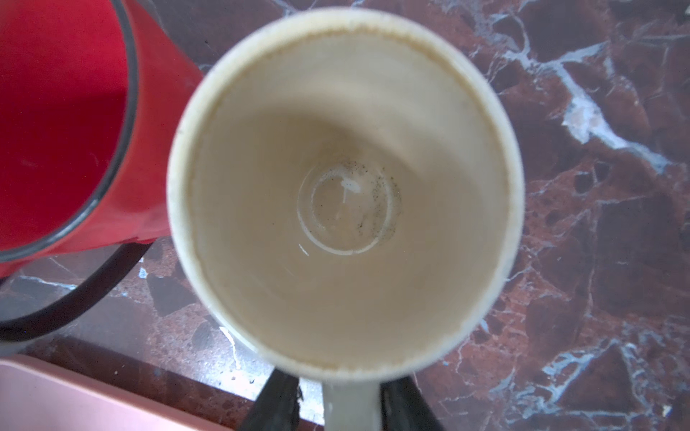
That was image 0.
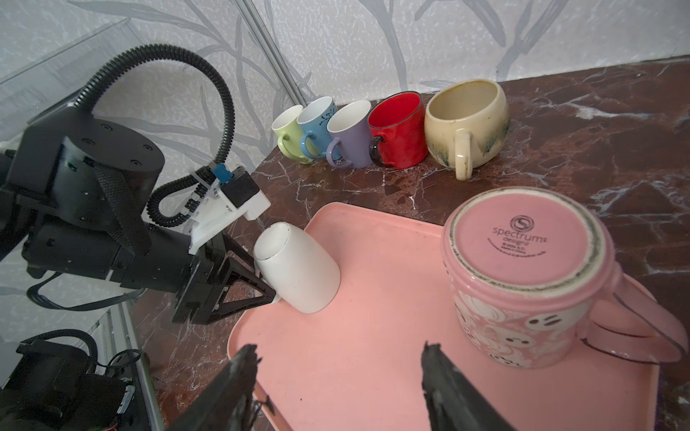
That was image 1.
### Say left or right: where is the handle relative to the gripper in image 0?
Left

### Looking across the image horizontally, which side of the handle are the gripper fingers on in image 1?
Left

